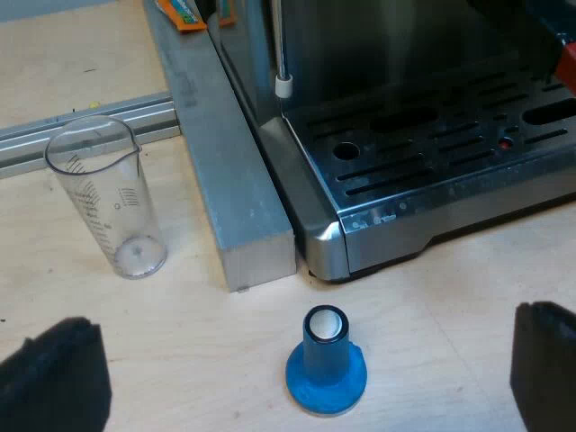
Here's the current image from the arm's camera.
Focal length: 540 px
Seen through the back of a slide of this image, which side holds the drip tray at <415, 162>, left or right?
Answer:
left
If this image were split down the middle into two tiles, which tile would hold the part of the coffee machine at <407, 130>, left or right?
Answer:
right
